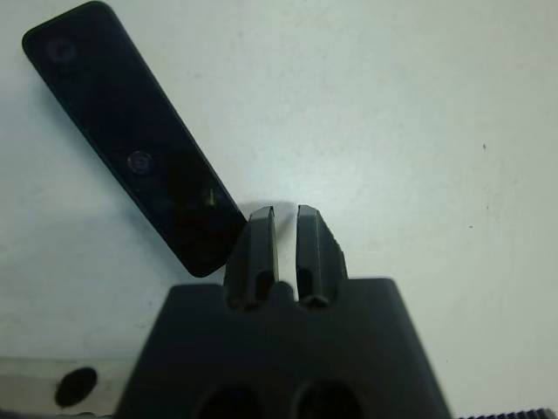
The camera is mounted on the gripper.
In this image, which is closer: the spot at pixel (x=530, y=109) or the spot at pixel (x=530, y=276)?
That would be the spot at pixel (x=530, y=109).

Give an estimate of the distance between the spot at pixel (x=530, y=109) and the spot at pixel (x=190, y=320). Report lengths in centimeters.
About 23.4 cm, straight-line.

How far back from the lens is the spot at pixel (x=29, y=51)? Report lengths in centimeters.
Roughly 7.3 cm.

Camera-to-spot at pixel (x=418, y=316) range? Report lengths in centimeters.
16.4 cm, roughly.

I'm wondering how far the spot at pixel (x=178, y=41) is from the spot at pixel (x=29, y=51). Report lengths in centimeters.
Somewhere around 4.6 cm.

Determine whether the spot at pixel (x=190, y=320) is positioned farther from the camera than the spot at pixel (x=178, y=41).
Nope

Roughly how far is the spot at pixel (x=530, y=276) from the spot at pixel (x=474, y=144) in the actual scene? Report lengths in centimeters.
Somewhere around 12.6 cm.

